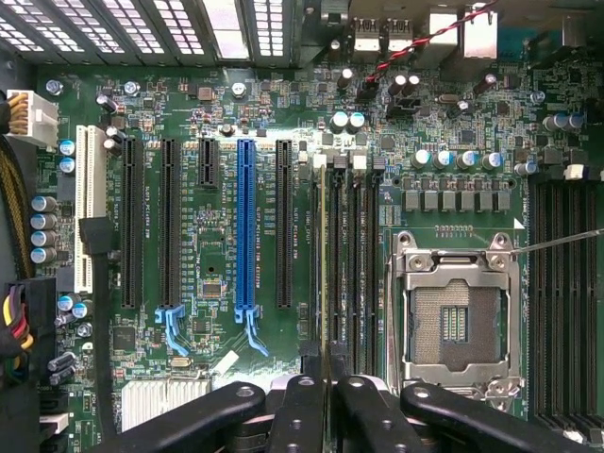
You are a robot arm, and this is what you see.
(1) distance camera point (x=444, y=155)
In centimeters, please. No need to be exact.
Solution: approximately 20 cm
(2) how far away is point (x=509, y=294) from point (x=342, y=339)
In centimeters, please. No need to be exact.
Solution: approximately 10 cm
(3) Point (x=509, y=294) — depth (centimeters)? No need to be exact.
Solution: approximately 21 cm
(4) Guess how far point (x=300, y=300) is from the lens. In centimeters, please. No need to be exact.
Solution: approximately 20 cm
